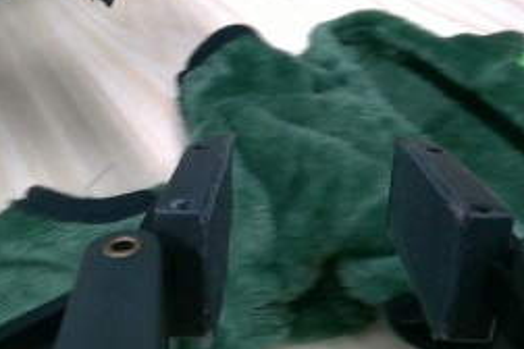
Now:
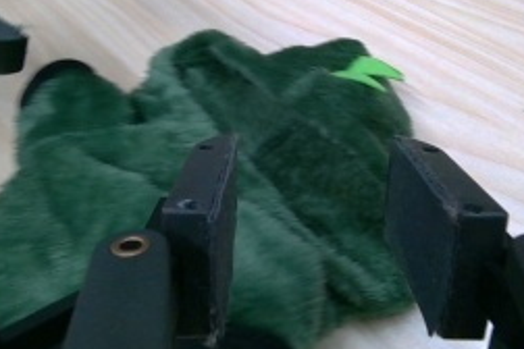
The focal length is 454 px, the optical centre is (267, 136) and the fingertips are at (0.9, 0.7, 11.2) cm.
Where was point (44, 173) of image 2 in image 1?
[234, 131]
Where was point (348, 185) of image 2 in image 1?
[514, 173]
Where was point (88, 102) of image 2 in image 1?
[270, 67]
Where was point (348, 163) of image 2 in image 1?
[511, 152]
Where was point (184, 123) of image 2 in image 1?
[363, 97]
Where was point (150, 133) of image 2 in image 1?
[337, 103]
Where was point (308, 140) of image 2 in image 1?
[469, 126]
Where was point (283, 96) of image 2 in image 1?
[477, 80]
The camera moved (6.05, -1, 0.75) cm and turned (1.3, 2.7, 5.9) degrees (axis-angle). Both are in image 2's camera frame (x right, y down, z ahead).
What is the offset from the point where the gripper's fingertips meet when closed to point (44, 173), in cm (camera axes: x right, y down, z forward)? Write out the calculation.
In image 1: (234, 131)
Lens distortion: small
Corrected for the turn = (234, 131) rotated by (-1.3, -2.7, -5.9) degrees = (213, 146)
Disparity in x = 213 - 44 = 169 px
Pixels from centre = 213 - 267 = -54 px
Depth = (focal length · move right - pixels from centre · move ahead) / disparity = (454 · 6.05 - (-54) · 0.75) / 169 = (2746.7 - (-40.5)) / 169 = 2787.2 / 169 = 16.5 cm
Right of the camera = (x - centre x) · depth / focal length = (44 - 267) · 16.5 / 454 = -8.1 cm
Down from the camera = (y - centre y) · depth / focal length = (173 - 136) · 16.5 / 454 = 1.3 cm
Offset = (right, down, depth) - fingertips = (-8.1, 1.3, 16.5) - (0.9, 0.7, 11.2) = (-9.0, 0.6, 5.3) cm
If I closed now, would that point be between the fingertips? no
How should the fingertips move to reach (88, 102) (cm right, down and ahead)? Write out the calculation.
In image 1: (270, 67)
Lens distortion: small
Corrected for the turn = (270, 67) rotated by (-1.3, -2.7, -5.9) degrees = (242, 79)
Disparity in x = 242 - 88 = 154 px
Pixels from centre = 242 - 267 = -25 px
Depth = (focal length · move right - pixels from centre · move ahead) / disparity = (454 · 6.05 - (-25) · 0.75) / 154 = (2746.7 - (-18.75)) / 154 = 2765.45 / 154 = 18.0 cm
Right of the camera = (x - centre x) · depth / focal length = (88 - 267) · 18.0 / 454 = -7.1 cm
Down from the camera = (y - centre y) · depth / focal length = (102 - 136) · 18.0 / 454 = -1.3 cm
Offset = (right, down, depth) - fingertips = (-7.1, -1.3, 18.0) - (0.9, 0.7, 11.2) = (-8.0, -2.0, 6.8) cm
If I closed now, would that point be between the fingertips? no
